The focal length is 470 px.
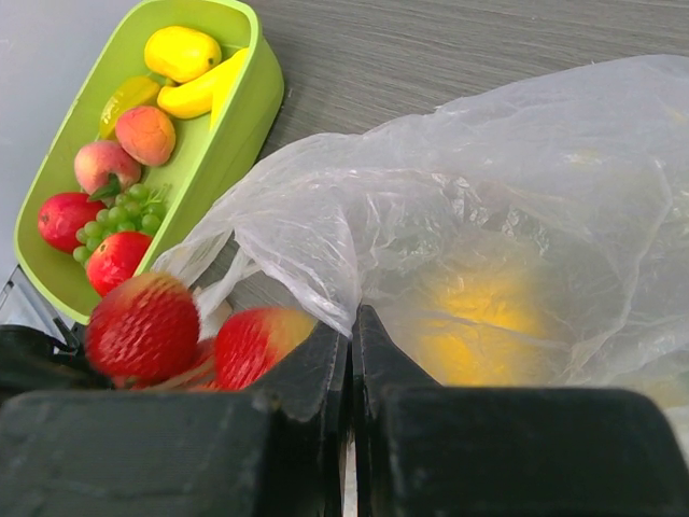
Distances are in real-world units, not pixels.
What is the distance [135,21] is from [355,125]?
34.0cm

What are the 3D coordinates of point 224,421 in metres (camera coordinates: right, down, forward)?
(-0.009, 0.012, 0.033)

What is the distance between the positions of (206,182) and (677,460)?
0.446 m

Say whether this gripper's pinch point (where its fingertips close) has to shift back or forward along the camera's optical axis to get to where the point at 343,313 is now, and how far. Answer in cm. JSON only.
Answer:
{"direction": "back", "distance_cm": 2.5}

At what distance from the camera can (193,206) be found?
0.439 m

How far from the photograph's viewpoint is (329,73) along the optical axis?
0.481 meters

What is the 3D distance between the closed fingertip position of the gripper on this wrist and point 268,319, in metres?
0.031

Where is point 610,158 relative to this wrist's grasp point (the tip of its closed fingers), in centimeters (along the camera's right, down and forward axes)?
(14.4, -7.2, 9.9)

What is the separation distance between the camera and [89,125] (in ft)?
1.945

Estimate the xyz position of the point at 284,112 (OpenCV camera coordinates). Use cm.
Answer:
(-6.4, -15.6, 50.0)

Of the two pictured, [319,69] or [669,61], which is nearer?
[669,61]

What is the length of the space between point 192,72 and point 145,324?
467mm

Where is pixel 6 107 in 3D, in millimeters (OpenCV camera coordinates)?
(-437, -196, 612)

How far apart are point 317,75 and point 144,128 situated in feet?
0.687

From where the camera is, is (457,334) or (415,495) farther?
(457,334)

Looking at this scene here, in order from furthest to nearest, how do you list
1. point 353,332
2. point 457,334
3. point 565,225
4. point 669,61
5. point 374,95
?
point 374,95 > point 669,61 > point 565,225 > point 457,334 > point 353,332

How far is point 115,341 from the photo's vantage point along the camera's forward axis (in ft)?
0.506

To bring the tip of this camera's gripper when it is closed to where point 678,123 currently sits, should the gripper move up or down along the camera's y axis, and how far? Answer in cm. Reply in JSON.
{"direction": "up", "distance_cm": 9.7}

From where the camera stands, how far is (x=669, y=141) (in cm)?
25.8

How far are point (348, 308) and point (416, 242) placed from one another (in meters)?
0.077

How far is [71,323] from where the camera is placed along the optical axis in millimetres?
587

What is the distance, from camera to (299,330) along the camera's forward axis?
158 millimetres

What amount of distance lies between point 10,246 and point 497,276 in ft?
2.401

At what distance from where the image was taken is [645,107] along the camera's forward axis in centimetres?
27.2

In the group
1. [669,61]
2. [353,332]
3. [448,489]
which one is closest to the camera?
[448,489]

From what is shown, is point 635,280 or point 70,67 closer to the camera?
point 635,280

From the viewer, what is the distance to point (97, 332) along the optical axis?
0.156 metres
